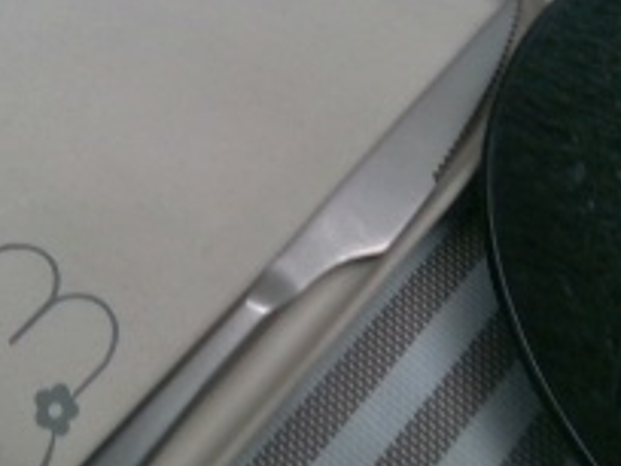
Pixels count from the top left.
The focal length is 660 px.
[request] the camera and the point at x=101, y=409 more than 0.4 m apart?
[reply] No
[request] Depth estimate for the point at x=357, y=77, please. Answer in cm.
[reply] About 20.9 cm
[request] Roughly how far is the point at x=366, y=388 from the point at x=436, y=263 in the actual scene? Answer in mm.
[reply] About 40 mm
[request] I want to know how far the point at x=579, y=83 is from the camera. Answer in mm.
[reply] About 193 mm
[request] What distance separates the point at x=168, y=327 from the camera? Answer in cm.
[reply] About 17.4 cm
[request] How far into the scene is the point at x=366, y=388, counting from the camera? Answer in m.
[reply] About 0.173 m
